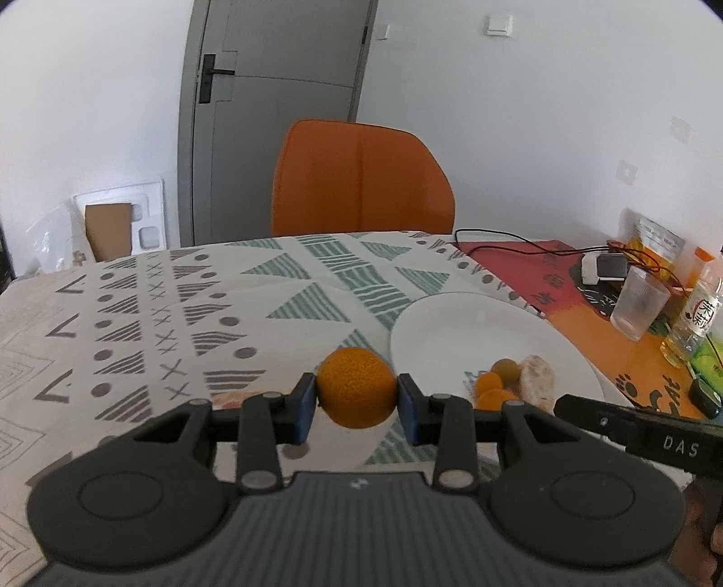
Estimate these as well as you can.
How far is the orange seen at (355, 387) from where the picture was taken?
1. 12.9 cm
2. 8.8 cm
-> 1
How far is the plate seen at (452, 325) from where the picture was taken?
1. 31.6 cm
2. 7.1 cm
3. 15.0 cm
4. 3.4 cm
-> 1
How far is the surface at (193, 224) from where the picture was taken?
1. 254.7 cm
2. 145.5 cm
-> 2
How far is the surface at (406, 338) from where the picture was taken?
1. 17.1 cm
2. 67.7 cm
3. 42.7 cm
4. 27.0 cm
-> 4
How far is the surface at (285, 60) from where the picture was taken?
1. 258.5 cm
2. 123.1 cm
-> 2
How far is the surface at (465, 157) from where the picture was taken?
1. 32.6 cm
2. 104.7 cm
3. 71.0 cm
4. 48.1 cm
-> 2
